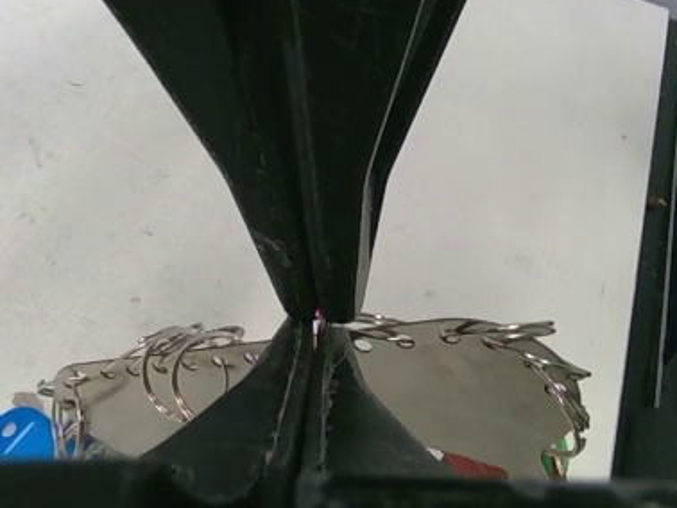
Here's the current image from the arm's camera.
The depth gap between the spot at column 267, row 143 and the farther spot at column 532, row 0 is 0.424 m.
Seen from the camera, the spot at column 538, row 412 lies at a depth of 0.148 m.
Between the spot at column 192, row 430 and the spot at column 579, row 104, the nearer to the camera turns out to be the spot at column 192, row 430.
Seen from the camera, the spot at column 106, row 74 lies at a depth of 0.392 m.
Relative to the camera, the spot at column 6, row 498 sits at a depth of 0.033 m.
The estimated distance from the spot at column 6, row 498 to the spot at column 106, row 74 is 0.393 m.
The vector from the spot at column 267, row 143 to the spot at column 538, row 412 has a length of 0.085 m.
